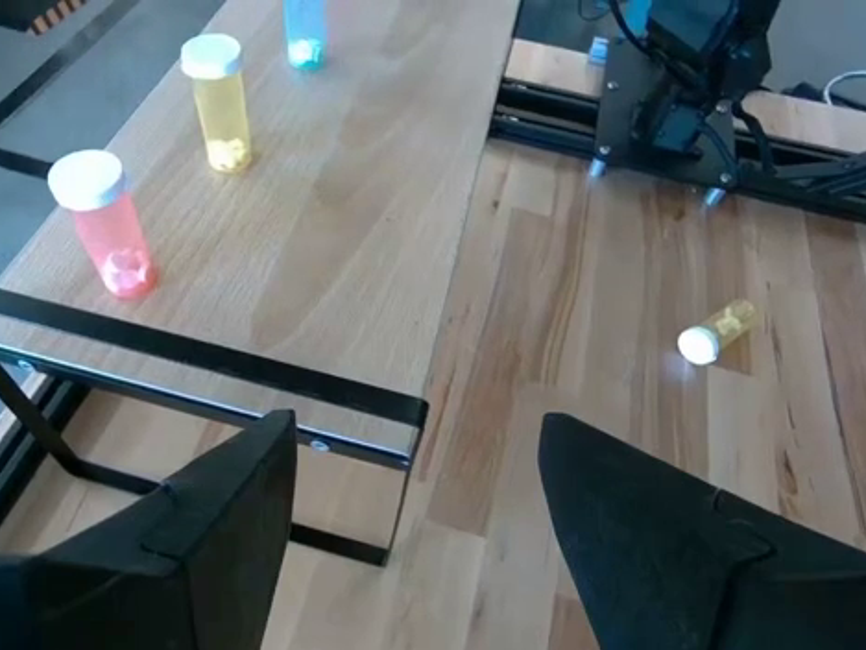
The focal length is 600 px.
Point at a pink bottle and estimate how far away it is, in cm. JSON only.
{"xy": [85, 176], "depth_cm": 22.0}
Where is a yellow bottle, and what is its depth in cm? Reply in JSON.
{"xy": [706, 340], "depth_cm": 42.6}
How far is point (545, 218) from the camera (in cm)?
51.6
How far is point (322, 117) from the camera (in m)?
0.343
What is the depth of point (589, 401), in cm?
41.6
